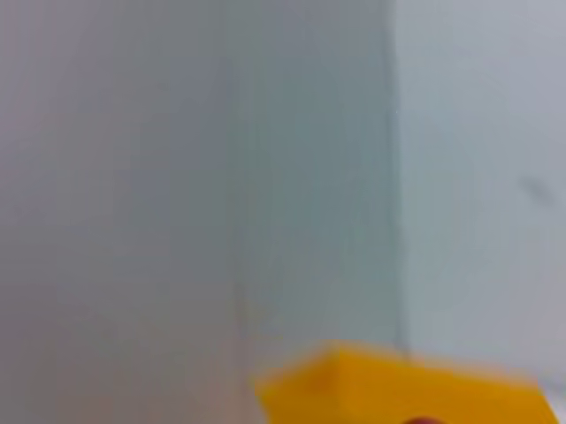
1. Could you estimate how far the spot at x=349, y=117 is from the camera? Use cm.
73.8 cm
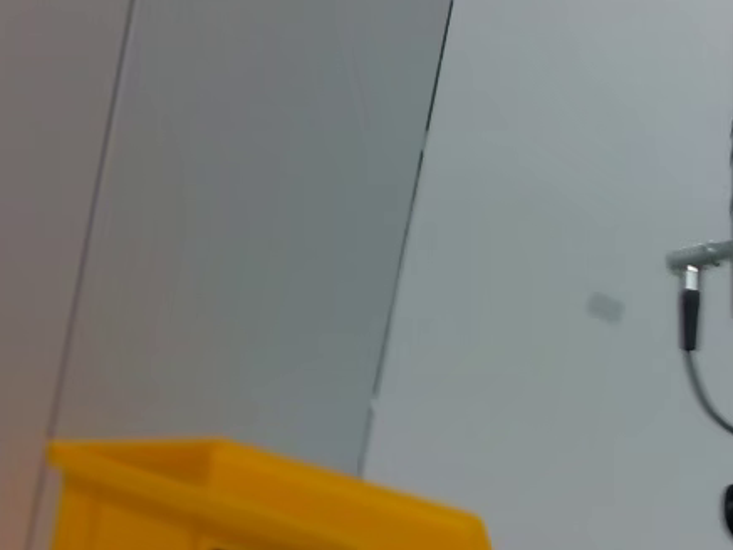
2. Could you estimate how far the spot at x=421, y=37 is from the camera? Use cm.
93.1 cm
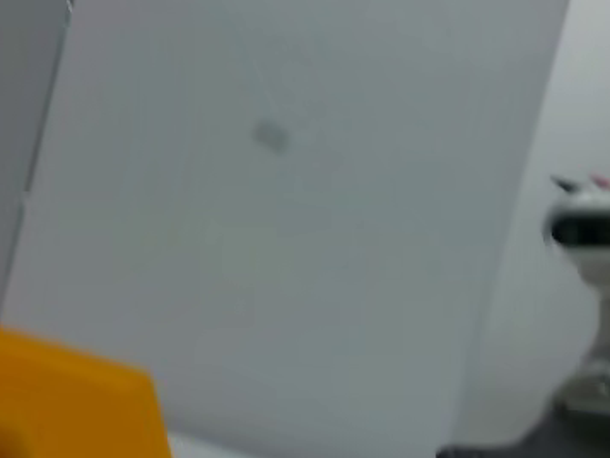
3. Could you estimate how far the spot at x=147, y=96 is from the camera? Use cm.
86.5 cm
